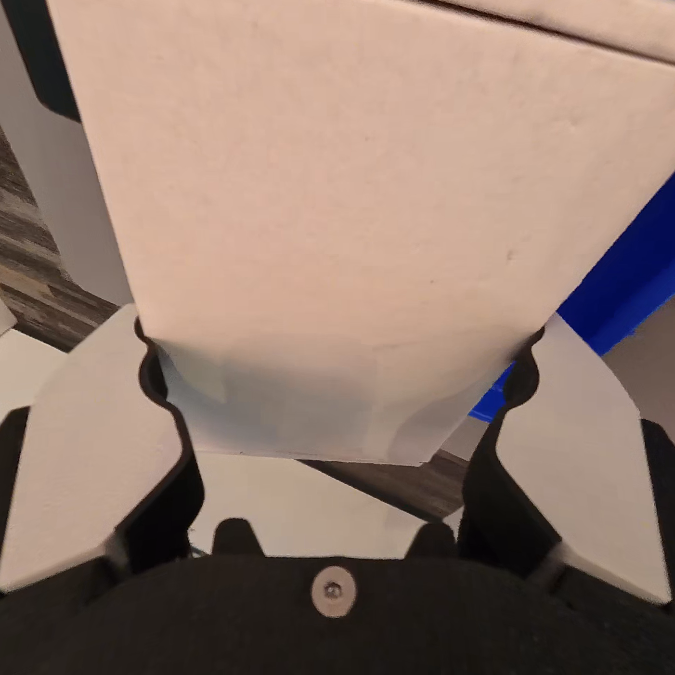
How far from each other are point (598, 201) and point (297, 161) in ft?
0.184

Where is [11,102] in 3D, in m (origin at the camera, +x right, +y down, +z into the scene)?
(-0.297, -0.216, 0.346)

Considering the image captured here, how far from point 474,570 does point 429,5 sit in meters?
0.076

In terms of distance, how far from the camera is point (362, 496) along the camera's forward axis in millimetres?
2669

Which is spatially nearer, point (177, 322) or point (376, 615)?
point (376, 615)

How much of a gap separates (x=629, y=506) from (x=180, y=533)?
0.257 ft

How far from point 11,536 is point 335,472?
9.210 ft

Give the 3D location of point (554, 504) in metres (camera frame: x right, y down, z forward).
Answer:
(0.036, 0.027, 0.065)

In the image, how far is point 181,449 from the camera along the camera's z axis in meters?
0.073

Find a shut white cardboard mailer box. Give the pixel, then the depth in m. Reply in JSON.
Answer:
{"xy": [327, 158], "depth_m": 0.065}

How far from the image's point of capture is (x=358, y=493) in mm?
2672

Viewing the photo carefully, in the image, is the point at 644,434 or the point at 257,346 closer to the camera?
the point at 644,434

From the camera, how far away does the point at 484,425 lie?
44.8cm

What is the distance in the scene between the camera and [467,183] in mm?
68

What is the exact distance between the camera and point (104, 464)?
2.77 inches

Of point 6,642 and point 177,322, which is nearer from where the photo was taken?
point 6,642

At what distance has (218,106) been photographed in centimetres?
5.9

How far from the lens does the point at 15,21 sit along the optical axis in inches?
11.25
